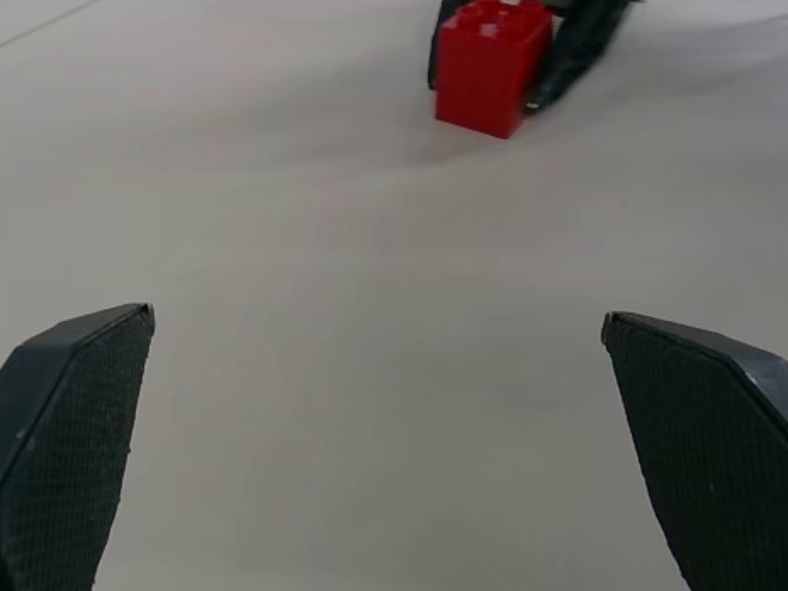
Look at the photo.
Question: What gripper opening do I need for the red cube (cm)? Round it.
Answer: around 4 centimeters

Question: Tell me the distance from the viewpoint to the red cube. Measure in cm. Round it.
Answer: around 24 centimeters

